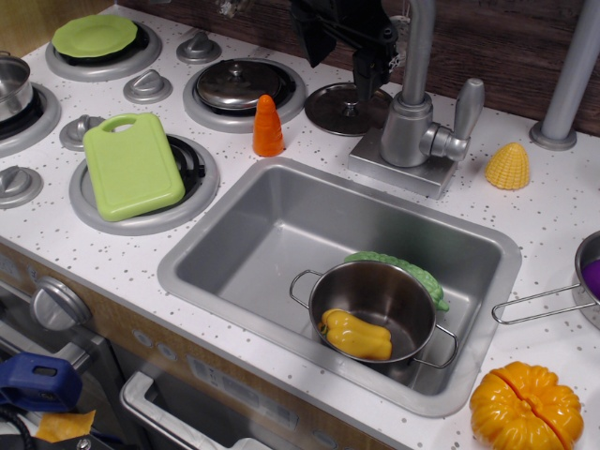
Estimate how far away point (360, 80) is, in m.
0.41
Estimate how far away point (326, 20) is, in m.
0.39
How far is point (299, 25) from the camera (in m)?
0.42
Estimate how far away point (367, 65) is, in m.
0.39
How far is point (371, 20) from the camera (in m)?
0.38
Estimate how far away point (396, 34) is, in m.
0.37
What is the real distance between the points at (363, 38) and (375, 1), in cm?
2.5
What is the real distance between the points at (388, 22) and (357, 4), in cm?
2.7
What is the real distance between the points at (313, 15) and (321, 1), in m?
0.03
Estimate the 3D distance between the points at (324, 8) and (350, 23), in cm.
2.1
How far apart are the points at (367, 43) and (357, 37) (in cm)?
1.6
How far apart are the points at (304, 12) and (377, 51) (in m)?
0.07
